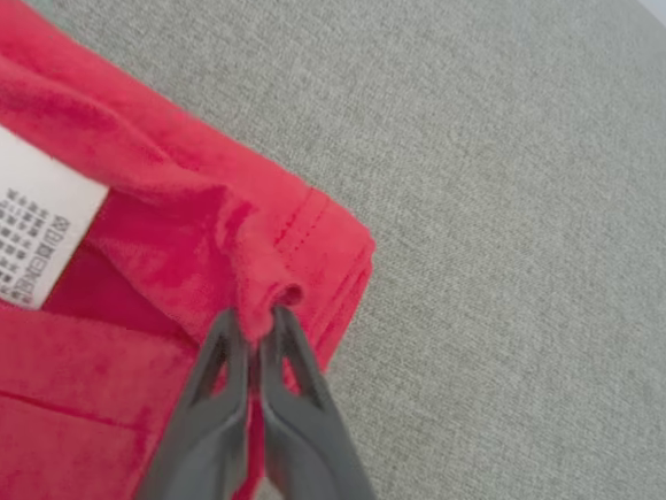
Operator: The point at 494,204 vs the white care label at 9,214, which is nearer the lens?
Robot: white care label at 9,214
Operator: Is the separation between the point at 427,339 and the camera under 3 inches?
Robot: Nope
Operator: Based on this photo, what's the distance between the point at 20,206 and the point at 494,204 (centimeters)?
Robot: 15
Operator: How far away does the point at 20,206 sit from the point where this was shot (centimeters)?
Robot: 11
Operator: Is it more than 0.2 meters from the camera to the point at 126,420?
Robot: Nope
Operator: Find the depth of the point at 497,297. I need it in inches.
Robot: 8
